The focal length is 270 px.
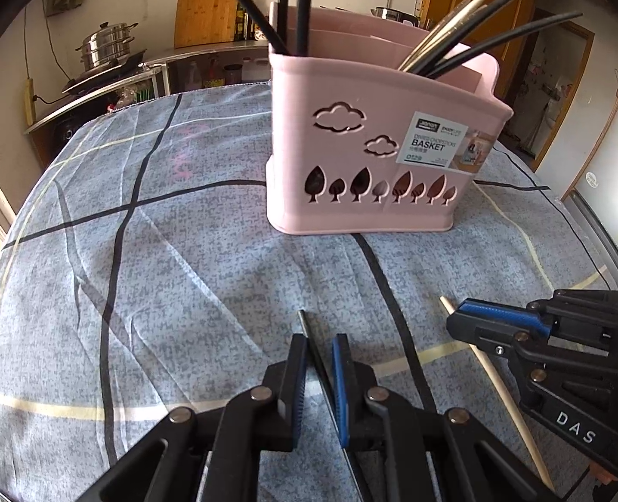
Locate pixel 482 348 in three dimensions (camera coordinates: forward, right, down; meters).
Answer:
(0.109, 0.090, 0.049)

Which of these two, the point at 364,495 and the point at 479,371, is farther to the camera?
the point at 479,371

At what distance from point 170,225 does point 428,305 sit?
175 millimetres

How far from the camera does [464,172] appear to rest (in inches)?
5.94

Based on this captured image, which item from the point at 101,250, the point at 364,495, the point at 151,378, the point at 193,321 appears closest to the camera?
the point at 364,495

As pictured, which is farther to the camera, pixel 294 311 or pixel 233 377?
pixel 294 311

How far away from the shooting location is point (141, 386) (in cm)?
9.8

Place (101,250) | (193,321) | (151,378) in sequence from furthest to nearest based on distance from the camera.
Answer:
(101,250), (193,321), (151,378)

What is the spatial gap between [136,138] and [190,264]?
23.7 cm

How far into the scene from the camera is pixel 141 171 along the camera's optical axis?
0.204m

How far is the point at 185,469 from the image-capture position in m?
0.045

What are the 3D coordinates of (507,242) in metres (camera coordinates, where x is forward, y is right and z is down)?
(0.188, 0.176, -0.012)

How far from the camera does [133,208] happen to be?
174mm

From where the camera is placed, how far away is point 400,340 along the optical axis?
0.128 meters

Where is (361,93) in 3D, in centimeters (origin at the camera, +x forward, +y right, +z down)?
(10.7, 2.4, -7.5)

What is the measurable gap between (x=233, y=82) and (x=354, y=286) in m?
1.401

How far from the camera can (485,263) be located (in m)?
0.171

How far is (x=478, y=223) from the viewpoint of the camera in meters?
0.197

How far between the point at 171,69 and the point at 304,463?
1261 mm

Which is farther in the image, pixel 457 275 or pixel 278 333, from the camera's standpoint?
pixel 457 275

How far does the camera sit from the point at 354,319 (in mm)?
134

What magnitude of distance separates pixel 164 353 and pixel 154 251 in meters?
0.070

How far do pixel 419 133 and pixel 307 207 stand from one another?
8.0cm
